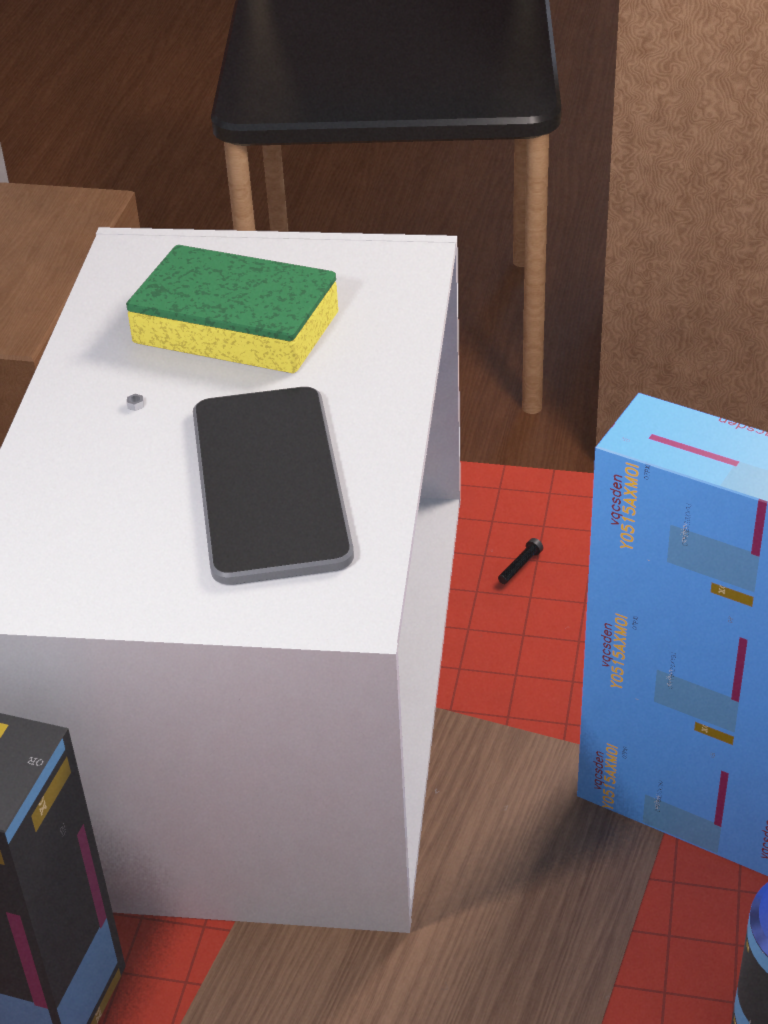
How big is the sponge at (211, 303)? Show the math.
Physical span ≈ 12.0 cm
Edges: (136, 291), (328, 324)
Span in pixels = √((328 − 136)² + (324 − 291)²) = 195 px
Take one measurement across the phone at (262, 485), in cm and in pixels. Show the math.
Physical span ≈ 7.5 cm
Edges: (202, 493), (338, 476)
Span in pixels = √((338 − 202)² + (493 − 476)²) = 137 px
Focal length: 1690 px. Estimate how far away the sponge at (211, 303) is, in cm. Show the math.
Depth = focal length × physical span / span in pixels = 1690 × 12.0 / 195 = 104.0 cm
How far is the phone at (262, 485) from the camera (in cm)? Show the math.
Depth = focal length × physical span / span in pixels = 1690 × 7.5 / 137 = 92.5 cm
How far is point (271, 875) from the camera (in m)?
0.972
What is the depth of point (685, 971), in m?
0.967
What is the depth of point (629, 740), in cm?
100.6
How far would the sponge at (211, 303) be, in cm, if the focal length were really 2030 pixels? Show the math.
Depth = focal length × physical span / span in pixels = 2030 × 12.0 / 195 = 124.9 cm
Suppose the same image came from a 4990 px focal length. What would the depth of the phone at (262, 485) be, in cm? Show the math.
Depth = focal length × physical span / span in pixels = 4990 × 7.5 / 137 = 273.2 cm
